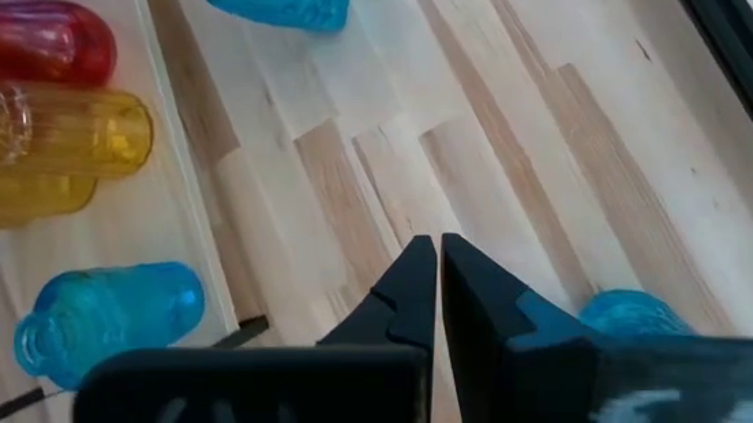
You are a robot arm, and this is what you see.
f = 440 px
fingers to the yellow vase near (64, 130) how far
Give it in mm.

275

